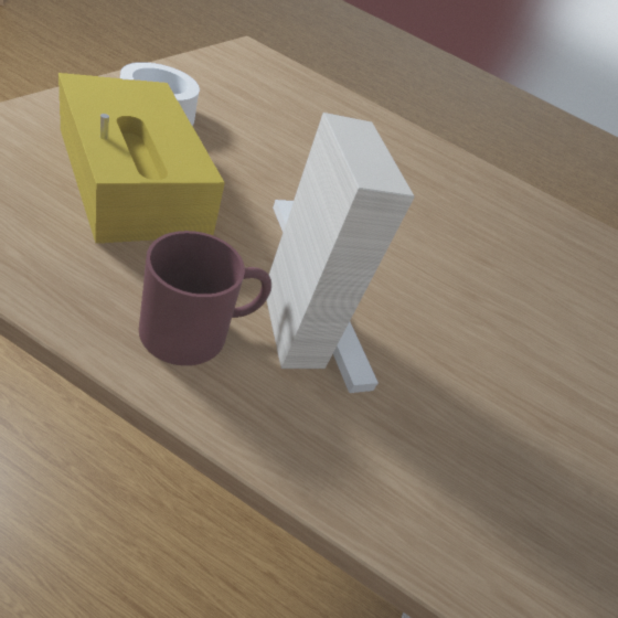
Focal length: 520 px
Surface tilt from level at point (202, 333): 90 degrees
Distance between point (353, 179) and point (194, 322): 0.173 meters
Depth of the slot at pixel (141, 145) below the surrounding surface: 0.021 meters
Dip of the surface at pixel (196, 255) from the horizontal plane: 90 degrees
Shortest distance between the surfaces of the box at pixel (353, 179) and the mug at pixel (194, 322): 0.014 meters
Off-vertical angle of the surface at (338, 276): 0 degrees
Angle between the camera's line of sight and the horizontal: 42 degrees
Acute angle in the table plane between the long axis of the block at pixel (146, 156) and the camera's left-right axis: 63 degrees
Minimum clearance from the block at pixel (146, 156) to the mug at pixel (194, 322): 0.092 meters
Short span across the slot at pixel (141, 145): 0.030 meters
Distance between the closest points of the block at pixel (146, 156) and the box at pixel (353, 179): 0.096 meters
